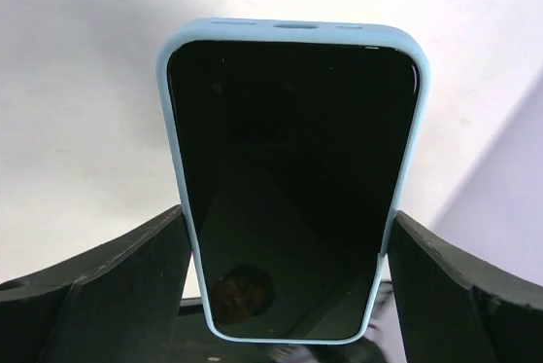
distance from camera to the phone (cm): 12.3
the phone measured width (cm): 7.4
